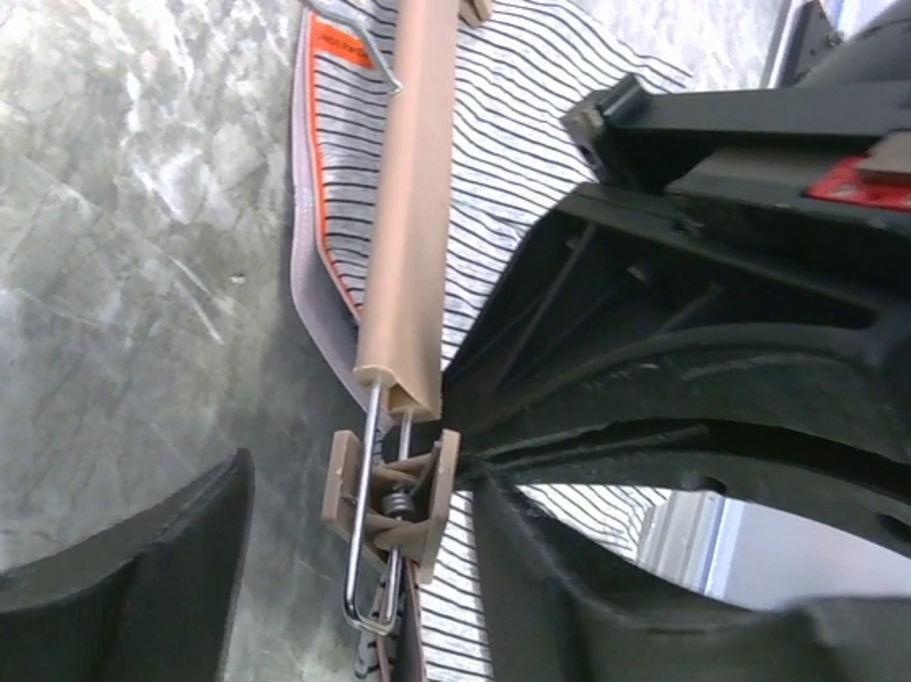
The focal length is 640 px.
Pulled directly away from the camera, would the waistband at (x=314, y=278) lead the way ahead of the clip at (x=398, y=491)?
yes
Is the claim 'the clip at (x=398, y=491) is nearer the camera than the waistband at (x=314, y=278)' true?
yes
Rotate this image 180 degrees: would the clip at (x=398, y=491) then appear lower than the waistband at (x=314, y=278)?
no
